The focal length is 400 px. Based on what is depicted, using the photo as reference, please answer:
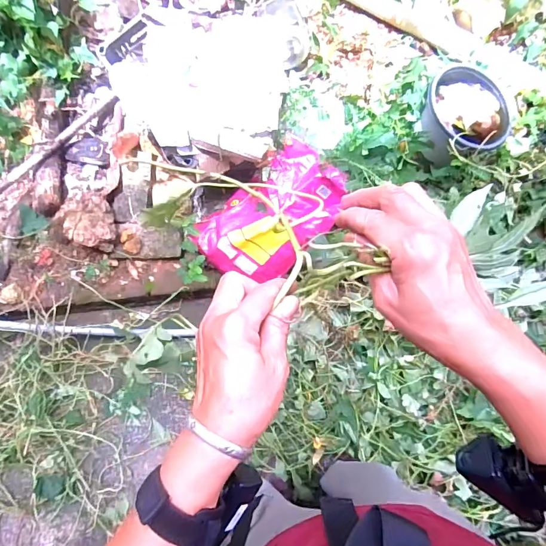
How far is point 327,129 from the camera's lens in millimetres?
1208

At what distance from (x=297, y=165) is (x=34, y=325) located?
0.926m

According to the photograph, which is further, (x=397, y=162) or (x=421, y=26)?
(x=421, y=26)

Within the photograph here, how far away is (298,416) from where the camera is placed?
1.134 m

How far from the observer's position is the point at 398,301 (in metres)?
0.275

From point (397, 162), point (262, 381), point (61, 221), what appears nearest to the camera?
point (262, 381)

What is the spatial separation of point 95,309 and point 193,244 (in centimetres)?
43.9

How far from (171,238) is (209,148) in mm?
348

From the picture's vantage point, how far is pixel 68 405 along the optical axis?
48.61 inches

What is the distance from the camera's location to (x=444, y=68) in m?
1.052

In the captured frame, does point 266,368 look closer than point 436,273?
No

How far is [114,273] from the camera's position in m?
1.295

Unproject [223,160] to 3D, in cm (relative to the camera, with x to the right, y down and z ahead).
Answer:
(-13.3, -29.9, 107.0)

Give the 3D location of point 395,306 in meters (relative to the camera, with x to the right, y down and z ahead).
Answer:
(0.085, 0.023, 0.277)

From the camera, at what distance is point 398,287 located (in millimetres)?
273

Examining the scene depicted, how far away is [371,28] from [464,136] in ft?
1.767

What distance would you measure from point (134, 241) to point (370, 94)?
882 mm

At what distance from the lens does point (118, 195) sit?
4.212ft

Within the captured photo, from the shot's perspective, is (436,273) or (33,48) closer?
(436,273)

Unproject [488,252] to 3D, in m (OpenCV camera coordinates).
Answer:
(0.666, -0.064, 1.237)

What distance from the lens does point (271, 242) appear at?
1.198 meters

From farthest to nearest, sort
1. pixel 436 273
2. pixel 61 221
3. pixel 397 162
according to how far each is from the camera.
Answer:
pixel 61 221 → pixel 397 162 → pixel 436 273

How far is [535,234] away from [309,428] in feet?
2.979
